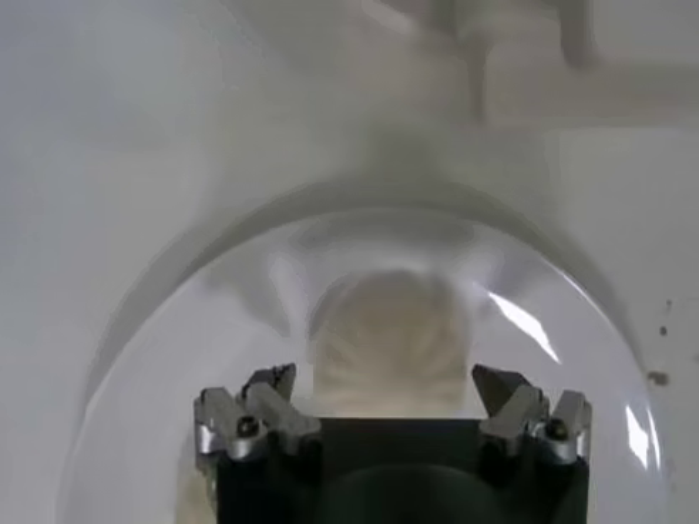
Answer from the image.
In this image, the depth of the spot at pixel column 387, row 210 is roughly 234 millimeters.
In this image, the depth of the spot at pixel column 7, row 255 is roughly 238 millimeters.
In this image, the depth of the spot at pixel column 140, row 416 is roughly 224 millimeters.
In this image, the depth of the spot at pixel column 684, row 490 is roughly 279 millimeters.
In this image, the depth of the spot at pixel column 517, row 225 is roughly 266 millimeters.
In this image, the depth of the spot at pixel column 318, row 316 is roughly 243 millimeters.
